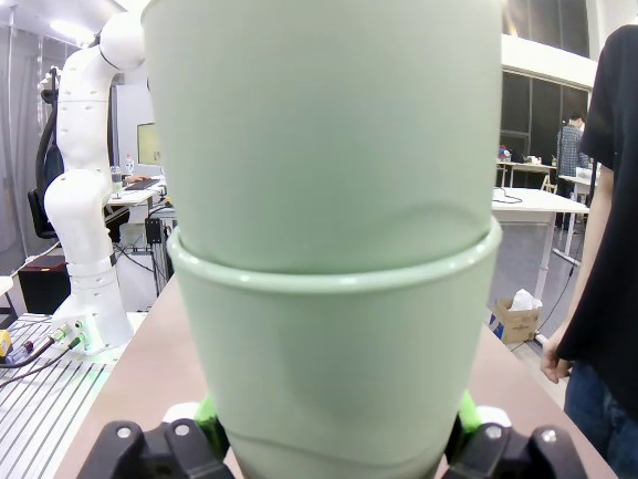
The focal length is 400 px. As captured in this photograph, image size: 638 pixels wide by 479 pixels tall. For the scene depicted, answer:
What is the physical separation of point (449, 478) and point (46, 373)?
887 mm

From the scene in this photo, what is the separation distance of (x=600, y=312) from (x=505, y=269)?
129.08 inches

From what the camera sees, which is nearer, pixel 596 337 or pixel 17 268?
pixel 596 337

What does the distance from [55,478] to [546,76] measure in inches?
278.18

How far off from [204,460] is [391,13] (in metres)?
0.10

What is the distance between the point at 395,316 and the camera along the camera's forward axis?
0.06 m

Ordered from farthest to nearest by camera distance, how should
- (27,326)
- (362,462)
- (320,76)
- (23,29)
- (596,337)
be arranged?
(23,29)
(27,326)
(596,337)
(362,462)
(320,76)

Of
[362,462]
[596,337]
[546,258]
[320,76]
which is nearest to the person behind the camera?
[320,76]

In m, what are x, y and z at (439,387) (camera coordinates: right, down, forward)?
(0.025, 0.030, 0.074)

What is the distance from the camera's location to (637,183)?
0.40 metres

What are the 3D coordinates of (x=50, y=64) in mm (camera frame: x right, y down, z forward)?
(-2946, -1976, 3383)

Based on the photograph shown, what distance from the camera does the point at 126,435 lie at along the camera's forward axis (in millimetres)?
81

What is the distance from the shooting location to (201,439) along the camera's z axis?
86 millimetres

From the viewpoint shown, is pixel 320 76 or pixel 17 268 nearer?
pixel 320 76

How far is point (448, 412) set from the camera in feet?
0.27

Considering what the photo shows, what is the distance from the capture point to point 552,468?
0.07 m

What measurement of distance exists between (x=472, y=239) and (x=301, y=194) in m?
0.03

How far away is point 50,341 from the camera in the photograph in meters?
0.69

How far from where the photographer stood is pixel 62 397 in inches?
24.18

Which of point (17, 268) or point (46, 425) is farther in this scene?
point (17, 268)

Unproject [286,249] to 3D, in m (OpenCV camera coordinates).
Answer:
(-0.005, 0.002, 0.060)

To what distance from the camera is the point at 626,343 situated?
1.410 feet

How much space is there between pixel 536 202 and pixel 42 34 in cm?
468.3
